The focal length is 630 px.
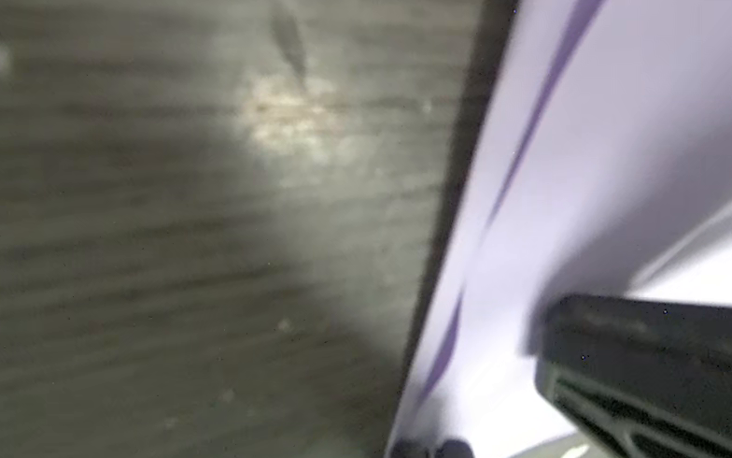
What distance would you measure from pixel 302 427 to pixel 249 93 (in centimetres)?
4.8

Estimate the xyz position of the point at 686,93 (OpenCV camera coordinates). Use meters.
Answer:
(0.042, -0.017, 0.077)

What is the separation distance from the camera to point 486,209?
0.07 metres

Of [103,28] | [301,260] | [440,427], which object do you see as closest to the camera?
[103,28]

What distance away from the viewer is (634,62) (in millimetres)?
68

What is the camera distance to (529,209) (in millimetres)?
78

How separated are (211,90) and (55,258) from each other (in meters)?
0.02

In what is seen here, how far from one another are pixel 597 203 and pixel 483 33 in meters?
0.04

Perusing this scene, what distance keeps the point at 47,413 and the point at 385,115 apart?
0.04 m

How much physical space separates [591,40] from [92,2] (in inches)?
1.87

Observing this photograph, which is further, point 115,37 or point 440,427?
point 440,427

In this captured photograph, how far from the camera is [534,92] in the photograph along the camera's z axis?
65 mm

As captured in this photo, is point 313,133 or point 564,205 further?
point 564,205

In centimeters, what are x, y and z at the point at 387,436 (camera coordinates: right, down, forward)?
(0.4, 2.7, 9.7)

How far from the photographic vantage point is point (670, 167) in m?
0.09

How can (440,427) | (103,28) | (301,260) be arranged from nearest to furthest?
(103,28), (301,260), (440,427)

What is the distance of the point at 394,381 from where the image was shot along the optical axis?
89 millimetres

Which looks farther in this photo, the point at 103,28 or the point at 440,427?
the point at 440,427

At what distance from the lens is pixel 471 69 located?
2.35 inches

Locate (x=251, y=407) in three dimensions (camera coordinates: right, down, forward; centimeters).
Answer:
(-1.3, 1.8, 7.7)

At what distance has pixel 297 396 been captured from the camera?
8.1 centimetres

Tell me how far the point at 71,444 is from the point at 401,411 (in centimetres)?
4.3

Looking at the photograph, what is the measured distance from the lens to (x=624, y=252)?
0.10 meters
